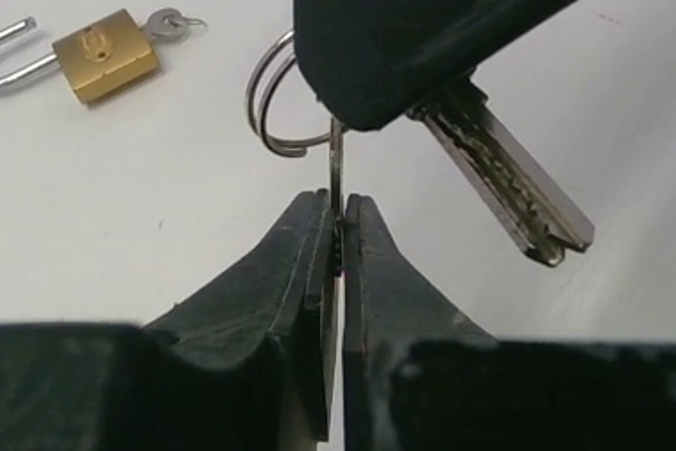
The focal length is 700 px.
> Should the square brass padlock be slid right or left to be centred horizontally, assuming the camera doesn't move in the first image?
right
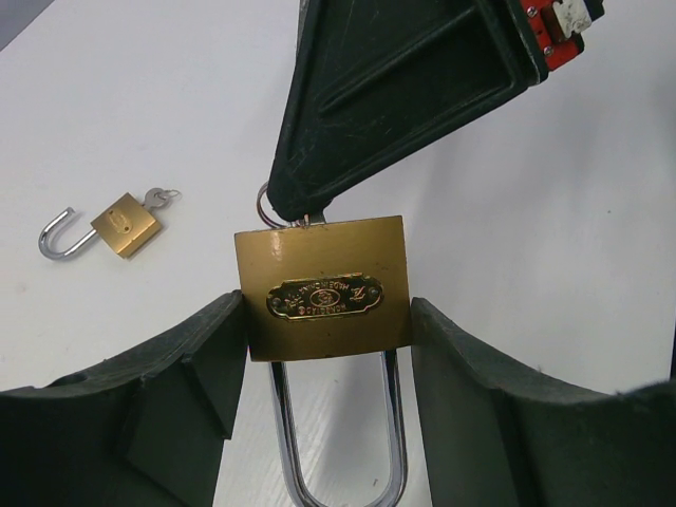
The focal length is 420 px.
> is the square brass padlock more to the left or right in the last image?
left
